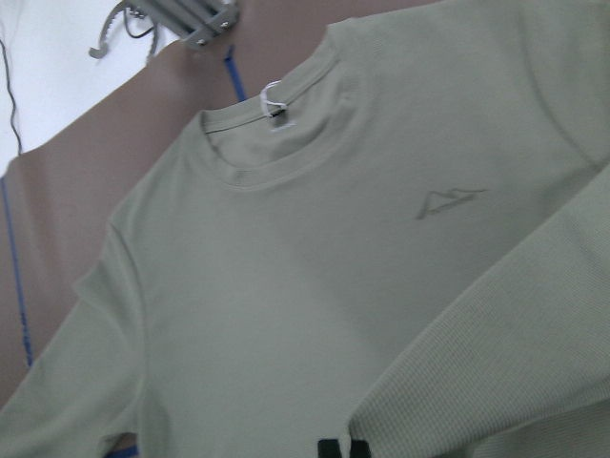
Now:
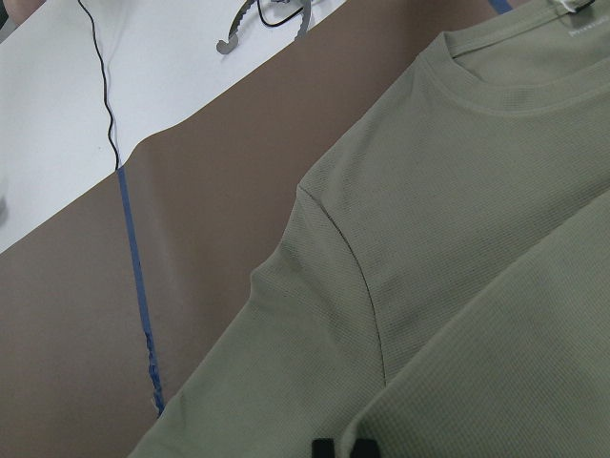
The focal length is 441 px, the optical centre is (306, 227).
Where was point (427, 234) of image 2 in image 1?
[177, 268]
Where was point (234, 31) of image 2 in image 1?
[104, 38]
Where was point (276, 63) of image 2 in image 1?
[103, 108]
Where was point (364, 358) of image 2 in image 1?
[138, 346]
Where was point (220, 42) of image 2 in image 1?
[92, 49]
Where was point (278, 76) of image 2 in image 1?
[103, 121]
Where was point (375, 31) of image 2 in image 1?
[164, 96]
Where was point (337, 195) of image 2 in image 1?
[133, 229]
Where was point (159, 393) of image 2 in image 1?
[29, 355]
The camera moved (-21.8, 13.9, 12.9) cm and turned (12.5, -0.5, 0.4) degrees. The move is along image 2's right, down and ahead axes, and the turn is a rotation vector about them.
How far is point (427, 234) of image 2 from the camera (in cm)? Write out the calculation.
Same point in image 1: (177, 268)
Lens distortion: small
Without the rotation = (177, 268) rotated by (-12.5, 0.5, -0.4) degrees = (176, 369)
Disparity in x = 176 − 427 = -251 px
Pixels from centre = 176 − 306 = -130 px
Depth = (focal length × move right − pixels from centre × move ahead) / disparity = (441 × (-21.8) − (-130) × 12.9) / (-251) = (-9613.8 − (-1677)) / (-251) = -7936.8 / (-251) = 31.6 cm
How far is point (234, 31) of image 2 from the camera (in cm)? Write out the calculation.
Same point in image 1: (104, 38)
Lens distortion: small
Without the rotation = (104, 38) rotated by (-12.5, 0.5, -0.4) degrees = (121, 145)
Disparity in y = 145 − 31 = 114 px
Pixels from centre = 145 − 227 = -82 px
Depth = (focal length × move down − pixels from centre × move ahead) / disparity = (441 × 13.9 − (-82) × 12.9) / 114 = (6129.9 − (-1057.8)) / 114 = 7187.7 / 114 = 63.0 cm
